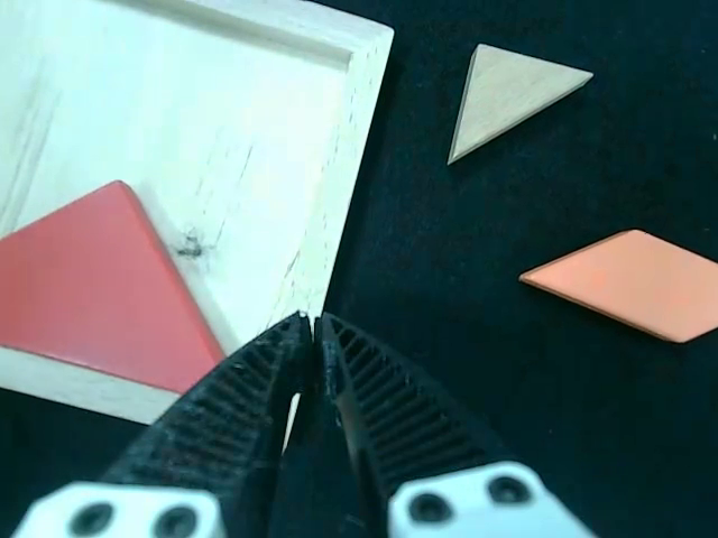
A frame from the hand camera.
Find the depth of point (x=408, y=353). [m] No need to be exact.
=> 0.15m
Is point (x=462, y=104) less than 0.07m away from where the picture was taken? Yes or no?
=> No
